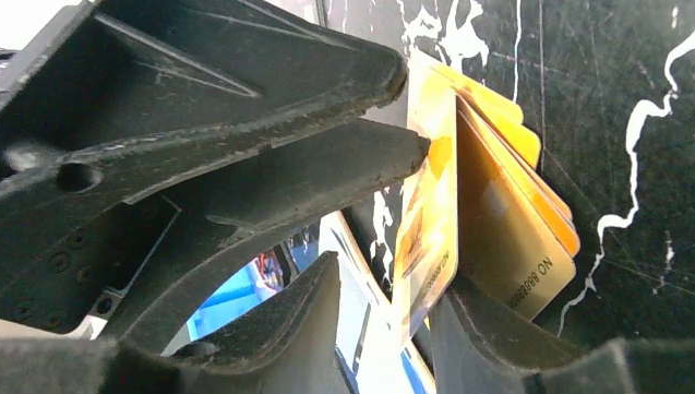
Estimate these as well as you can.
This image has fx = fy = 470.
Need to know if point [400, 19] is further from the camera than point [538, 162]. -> Yes.
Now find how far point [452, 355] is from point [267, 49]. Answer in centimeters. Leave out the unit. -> 8.9
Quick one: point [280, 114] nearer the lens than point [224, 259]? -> Yes.
